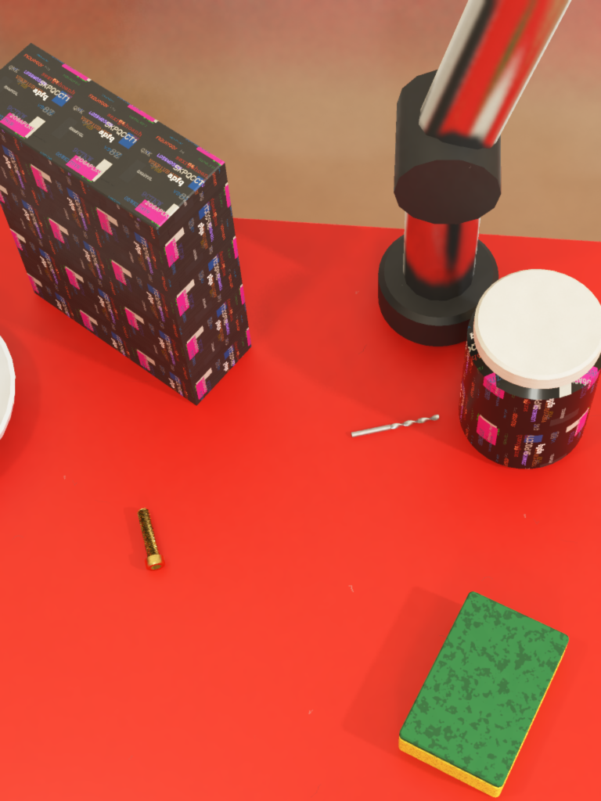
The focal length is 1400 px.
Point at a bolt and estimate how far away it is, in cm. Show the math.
Pixel: (149, 541)
Endpoints: (144, 509), (156, 569)
Span in the image = sqrt((156 - 144)^2 + (569 - 509)^2) = 61 px
Physical span: about 4.0 cm
Distance = focal length * physical span / span in the image = 1400 * 4.0 / 61 = 91.8 cm
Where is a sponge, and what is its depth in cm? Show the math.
Pixel: (483, 693)
Endpoints: (445, 772), (520, 612)
Span in the image = sqrt((520 - 445)^2 + (772 - 612)^2) = 177 px
Physical span: about 10.4 cm
Distance = focal length * physical span / span in the image = 1400 * 10.4 / 177 = 82.3 cm
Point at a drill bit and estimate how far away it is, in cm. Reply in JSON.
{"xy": [392, 426], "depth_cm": 93.1}
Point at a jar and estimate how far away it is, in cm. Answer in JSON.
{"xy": [530, 368], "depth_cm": 81.3}
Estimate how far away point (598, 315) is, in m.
0.829
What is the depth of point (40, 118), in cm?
81.1
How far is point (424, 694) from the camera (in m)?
0.813
